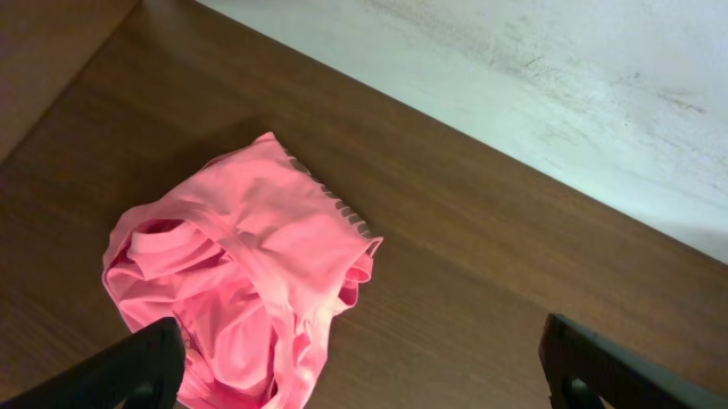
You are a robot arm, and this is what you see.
the salmon-pink cloth garment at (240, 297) lateral side relative to the gripper	left
the salmon-pink cloth garment z distance from camera (inches)	12.7
